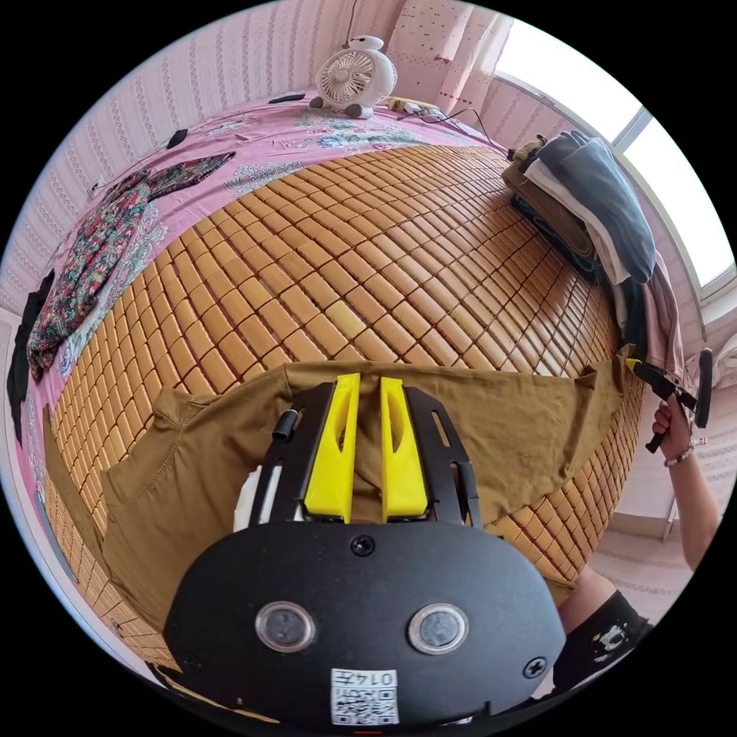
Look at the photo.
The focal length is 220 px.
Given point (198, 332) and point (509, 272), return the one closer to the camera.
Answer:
point (198, 332)
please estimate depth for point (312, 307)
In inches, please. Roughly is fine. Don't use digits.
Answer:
seven inches
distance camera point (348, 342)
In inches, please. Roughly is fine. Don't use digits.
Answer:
seven inches
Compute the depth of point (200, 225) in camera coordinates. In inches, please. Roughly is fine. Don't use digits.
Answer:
seven inches
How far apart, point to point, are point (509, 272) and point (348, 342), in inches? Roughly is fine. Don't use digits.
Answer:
nine inches
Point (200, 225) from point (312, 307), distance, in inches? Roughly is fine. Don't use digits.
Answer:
eight inches
